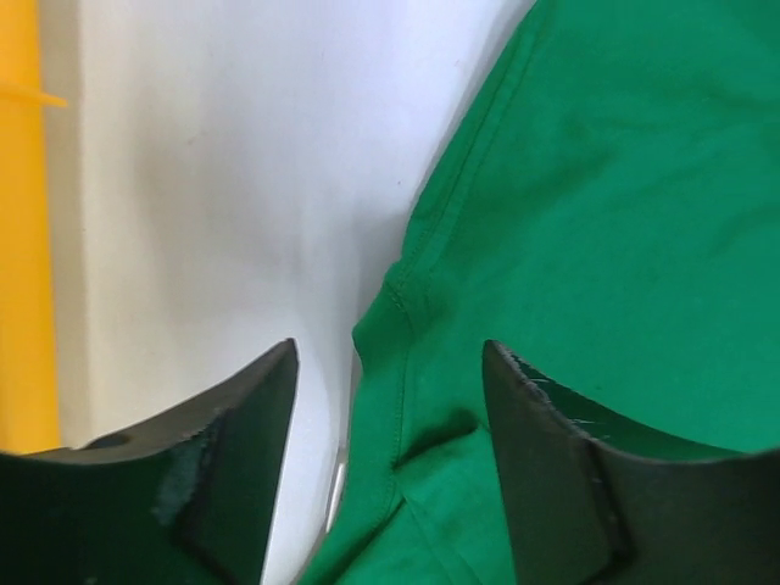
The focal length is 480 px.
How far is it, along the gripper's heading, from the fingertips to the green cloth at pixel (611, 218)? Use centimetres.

5.1 centimeters

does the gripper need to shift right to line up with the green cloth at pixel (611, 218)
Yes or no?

yes

